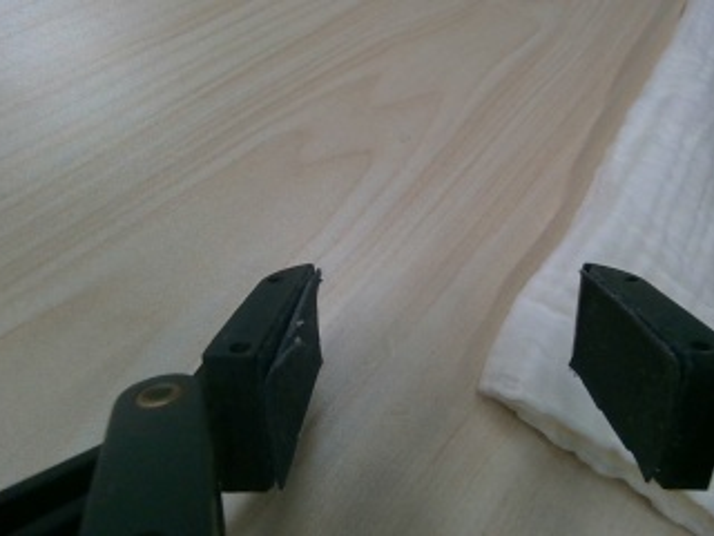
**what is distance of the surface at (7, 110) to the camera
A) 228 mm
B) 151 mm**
B

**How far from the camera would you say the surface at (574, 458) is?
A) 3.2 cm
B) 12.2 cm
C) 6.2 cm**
B

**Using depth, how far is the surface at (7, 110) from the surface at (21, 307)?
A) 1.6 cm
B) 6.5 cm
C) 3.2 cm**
B

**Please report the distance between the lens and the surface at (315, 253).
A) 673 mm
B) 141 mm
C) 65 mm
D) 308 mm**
B

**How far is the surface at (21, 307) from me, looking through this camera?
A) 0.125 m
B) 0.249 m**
A

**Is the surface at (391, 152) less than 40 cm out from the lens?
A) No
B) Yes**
B

